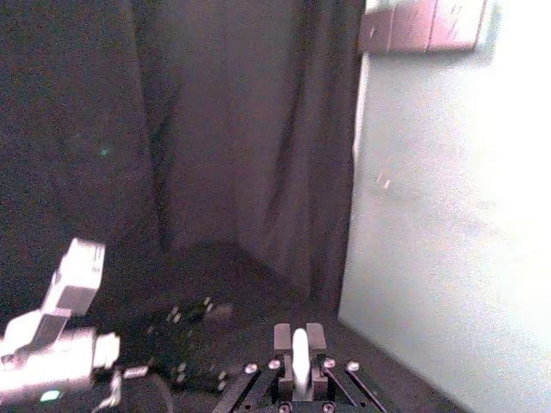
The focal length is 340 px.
**Question:** Check whether pixel x=49, y=99 lies at a greater depth than pixel x=226, y=354. Write 1 for yes and 0 for no.
**Answer:** 1

**Question:** Check whether pixel x=325, y=220 lies at a greater depth than pixel x=445, y=183. Write 1 for yes and 0 for no.
**Answer:** 1

**Question:** Check whether pixel x=300, y=305 lies at a greater depth than pixel x=408, y=131. Write 1 for yes and 0 for no.
**Answer:** 0

**Question:** From the viewpoint of this shot, is pixel x=254, y=138 under 2 m away? Write 1 for yes and 0 for no.
**Answer:** 1

